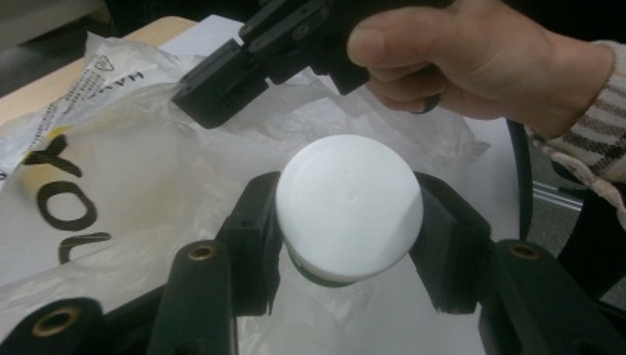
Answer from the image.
Question: Between pixel <64, 42> and pixel <195, 107>, which is further from where the shot was taken?
Answer: Pixel <64, 42>

Question: Please report the distance between the lens and pixel <541, 237>. Report lengths in cm.
Answer: Roughly 105.3 centimetres

Question: What is the distance between pixel <541, 237> and pixel <297, 37>, measured point to point? Report lengths in cm.
Answer: Roughly 122.2 centimetres

Question: Is pixel <451, 259> nearer the camera than pixel <297, 37>, or is it the reverse?
Answer: Pixel <451, 259>

Question: Camera distance of pixel <377, 61>? Report lengths in cm.
Answer: Roughly 13.2 centimetres

Question: How far away does pixel <297, 27> sit from the point where this was shot? Report lengths in cm.
Answer: Roughly 13.3 centimetres

